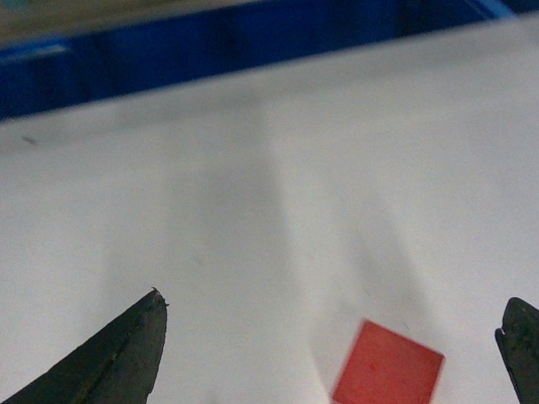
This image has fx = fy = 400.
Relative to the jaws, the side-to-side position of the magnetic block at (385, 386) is 2.9 cm to the right.
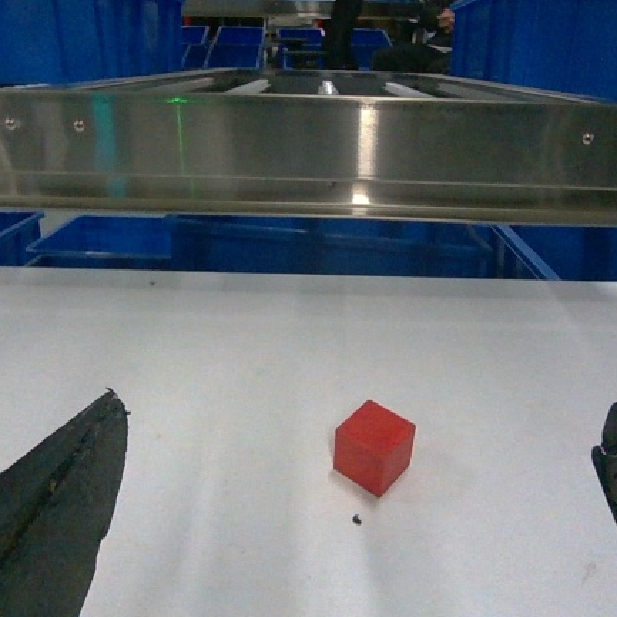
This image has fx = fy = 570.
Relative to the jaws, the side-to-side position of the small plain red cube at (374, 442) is 2.5 cm to the right.
